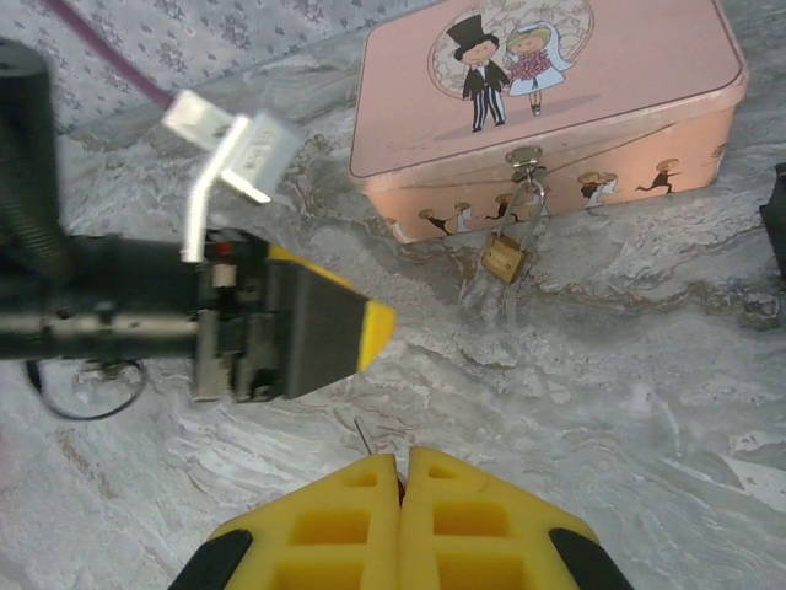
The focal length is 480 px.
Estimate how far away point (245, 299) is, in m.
0.211
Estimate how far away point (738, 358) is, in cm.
27.0
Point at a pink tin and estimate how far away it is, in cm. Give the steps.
Pixel: (626, 91)
Edges: (355, 135), (745, 61)
Size in the image = sqrt((745 - 355)**2 + (135 - 61)**2) = 397 px
Physical size ~ 24.1 cm
Depth = focal length * physical size / size in the image = 480 * 24.1 / 397 = 29.1 cm
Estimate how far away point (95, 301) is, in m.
0.193
